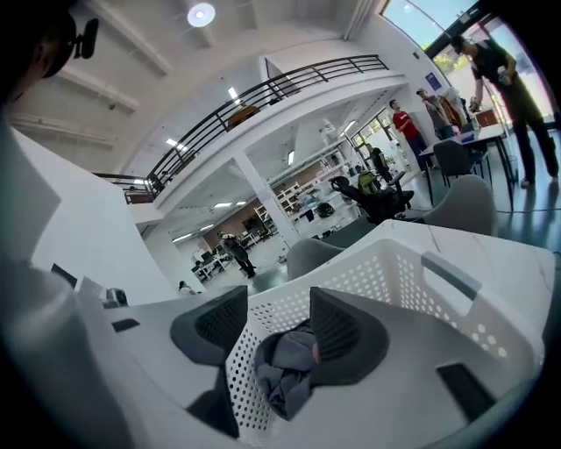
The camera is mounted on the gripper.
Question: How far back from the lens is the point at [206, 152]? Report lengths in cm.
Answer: 232.8 centimetres

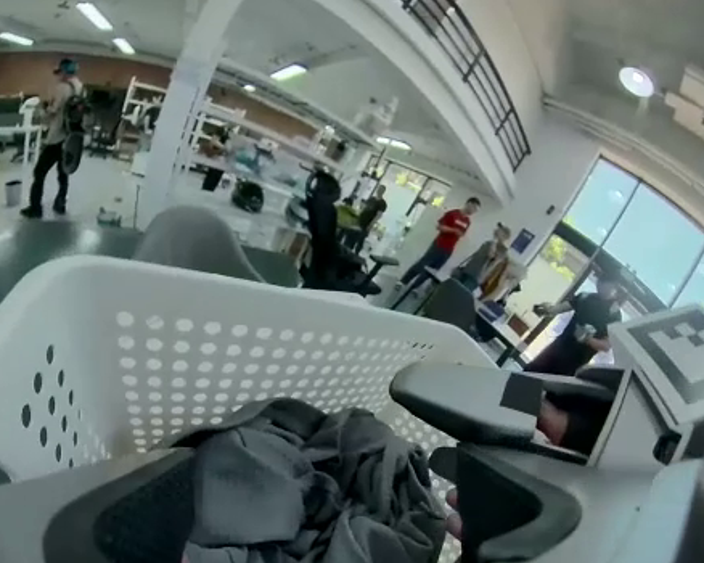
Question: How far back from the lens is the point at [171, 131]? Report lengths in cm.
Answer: 152.9 centimetres

